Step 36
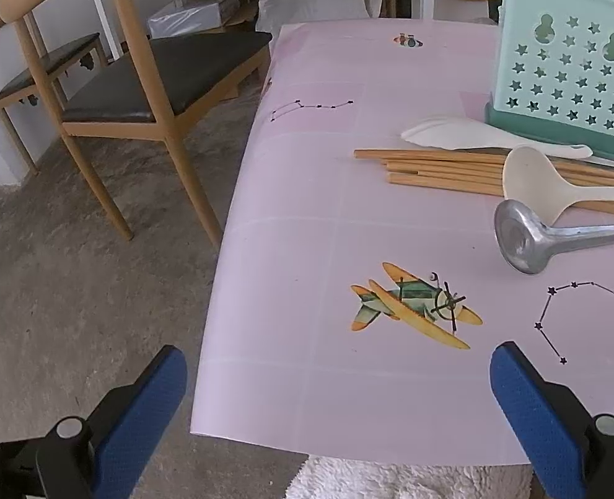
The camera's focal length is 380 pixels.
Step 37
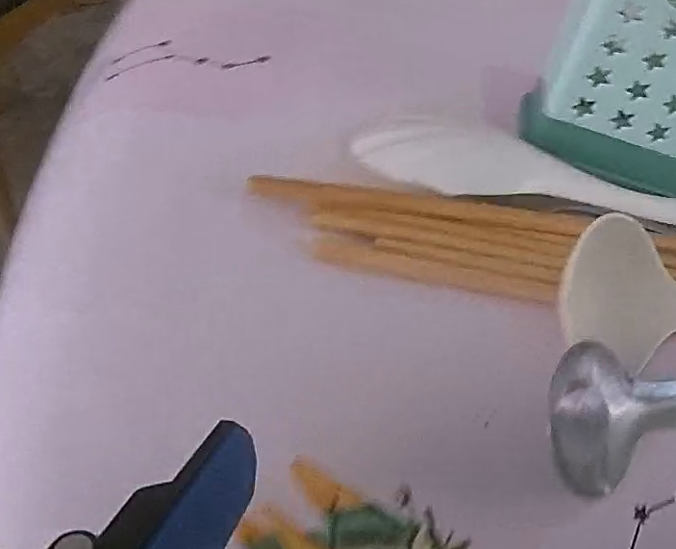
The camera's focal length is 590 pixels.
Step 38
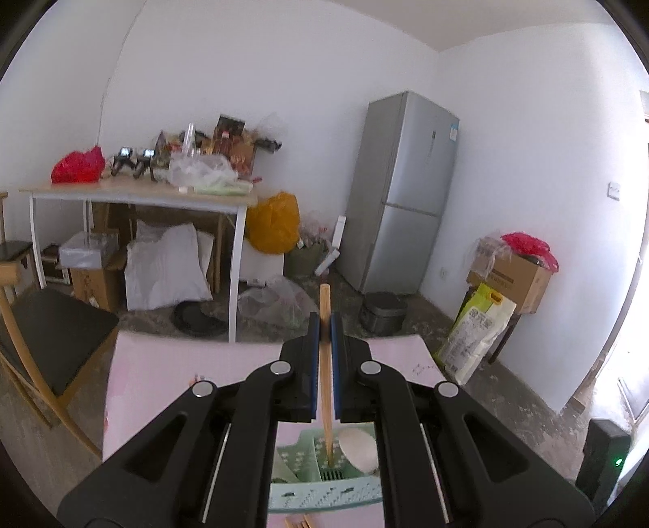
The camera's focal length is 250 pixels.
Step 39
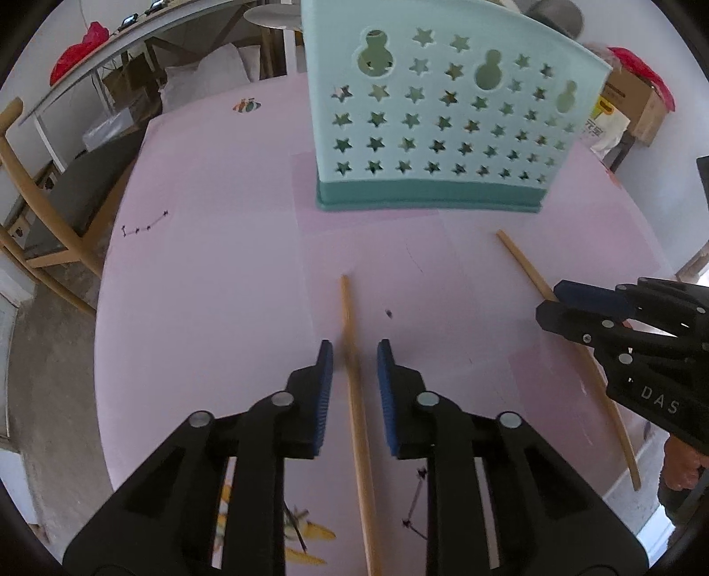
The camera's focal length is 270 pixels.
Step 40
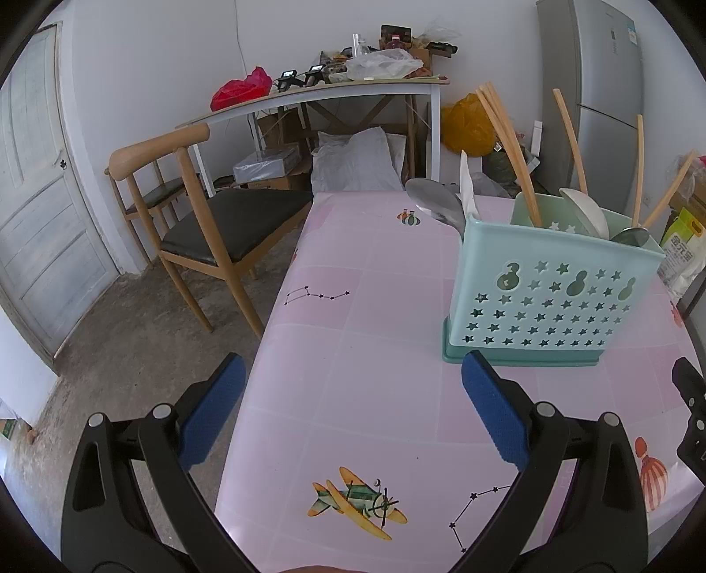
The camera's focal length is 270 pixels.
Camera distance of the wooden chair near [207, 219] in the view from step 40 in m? 0.455 m.
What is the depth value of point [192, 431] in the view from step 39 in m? 0.058 m.
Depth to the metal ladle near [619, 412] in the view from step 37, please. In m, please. 0.131 m.
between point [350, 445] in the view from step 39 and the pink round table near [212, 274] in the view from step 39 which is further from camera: The pink round table near [212, 274] in the view from step 39.
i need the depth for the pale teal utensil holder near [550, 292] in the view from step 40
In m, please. 0.160 m.
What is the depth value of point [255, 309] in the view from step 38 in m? 1.293 m.
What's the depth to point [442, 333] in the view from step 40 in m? 0.261 m.
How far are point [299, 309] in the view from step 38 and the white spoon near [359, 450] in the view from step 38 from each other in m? 1.224 m.
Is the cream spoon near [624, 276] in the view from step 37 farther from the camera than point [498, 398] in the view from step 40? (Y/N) Y.
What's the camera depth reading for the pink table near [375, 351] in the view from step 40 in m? 0.253 m.
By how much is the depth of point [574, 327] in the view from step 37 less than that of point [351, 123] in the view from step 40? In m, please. 1.627 m.
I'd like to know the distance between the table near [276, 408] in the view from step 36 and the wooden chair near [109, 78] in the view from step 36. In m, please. 0.811 m.
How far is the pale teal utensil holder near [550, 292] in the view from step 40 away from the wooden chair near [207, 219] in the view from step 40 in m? 0.531 m.
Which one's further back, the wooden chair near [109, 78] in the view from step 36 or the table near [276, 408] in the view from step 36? The wooden chair.
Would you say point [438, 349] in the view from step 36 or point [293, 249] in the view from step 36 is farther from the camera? Point [293, 249] in the view from step 36.
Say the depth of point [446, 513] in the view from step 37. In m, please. 0.150 m.
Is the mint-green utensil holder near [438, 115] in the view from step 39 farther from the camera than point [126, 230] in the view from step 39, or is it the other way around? Point [126, 230] in the view from step 39.
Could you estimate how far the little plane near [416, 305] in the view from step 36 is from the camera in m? 0.201 m.
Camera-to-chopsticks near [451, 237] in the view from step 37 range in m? 0.211 m.
